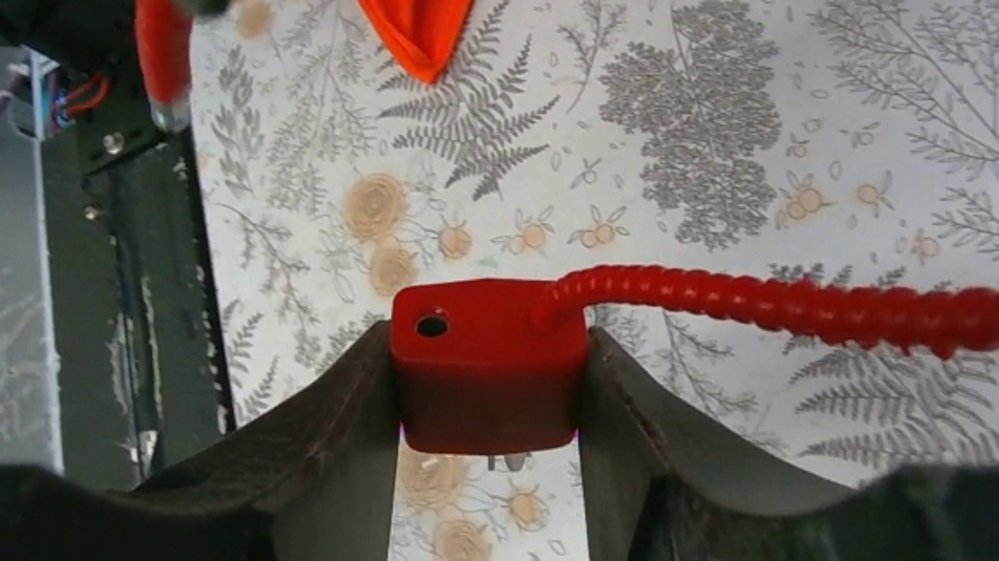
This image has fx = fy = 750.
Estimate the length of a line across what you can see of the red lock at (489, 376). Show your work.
Physical span ≈ 3.2 cm
Endpoints: (489, 279), (489, 454)
Span in pixels = 454 - 279 = 175 px
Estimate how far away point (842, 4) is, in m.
0.36
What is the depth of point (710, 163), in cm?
36.3
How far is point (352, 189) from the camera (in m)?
0.43
